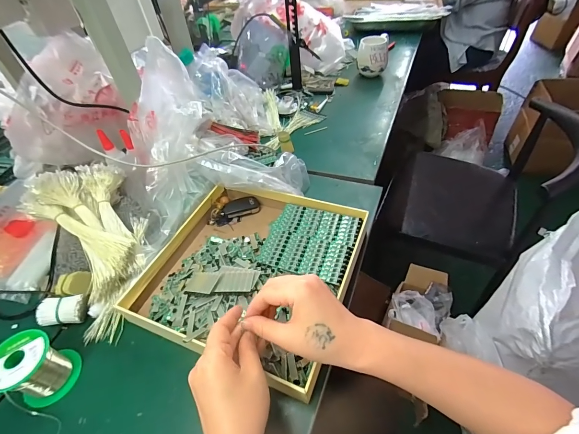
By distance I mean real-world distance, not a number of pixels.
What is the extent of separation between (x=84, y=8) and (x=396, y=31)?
3.310ft

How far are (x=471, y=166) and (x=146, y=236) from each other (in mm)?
1087

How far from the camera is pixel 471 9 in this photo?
4.433 ft

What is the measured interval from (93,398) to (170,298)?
14.4 cm

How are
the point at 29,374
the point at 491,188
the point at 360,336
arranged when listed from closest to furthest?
the point at 360,336 → the point at 29,374 → the point at 491,188

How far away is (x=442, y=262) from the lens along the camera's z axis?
136.0 centimetres

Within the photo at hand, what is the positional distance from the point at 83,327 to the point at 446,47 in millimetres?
1787

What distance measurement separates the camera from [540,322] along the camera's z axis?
0.489m

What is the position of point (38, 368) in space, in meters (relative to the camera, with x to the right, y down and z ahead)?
(-0.289, 0.174, 0.348)

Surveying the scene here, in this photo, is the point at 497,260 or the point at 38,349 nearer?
the point at 38,349

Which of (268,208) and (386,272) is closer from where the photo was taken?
(268,208)

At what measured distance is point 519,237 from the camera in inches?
33.39

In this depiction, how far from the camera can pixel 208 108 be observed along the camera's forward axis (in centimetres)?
62.5

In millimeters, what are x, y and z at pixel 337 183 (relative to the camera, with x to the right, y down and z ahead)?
(96, -67, 606)

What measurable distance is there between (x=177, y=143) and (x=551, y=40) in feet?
8.760

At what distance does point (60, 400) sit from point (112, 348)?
74 millimetres

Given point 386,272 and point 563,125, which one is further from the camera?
point 386,272

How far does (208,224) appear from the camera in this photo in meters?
0.552

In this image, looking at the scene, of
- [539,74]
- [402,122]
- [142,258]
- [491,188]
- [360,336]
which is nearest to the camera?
[360,336]

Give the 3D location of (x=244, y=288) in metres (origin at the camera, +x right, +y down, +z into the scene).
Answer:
(-0.060, 0.097, 0.408)

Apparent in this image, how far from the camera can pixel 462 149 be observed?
1606mm

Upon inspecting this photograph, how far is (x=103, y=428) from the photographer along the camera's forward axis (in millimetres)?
353

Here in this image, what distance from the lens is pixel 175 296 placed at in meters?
0.443
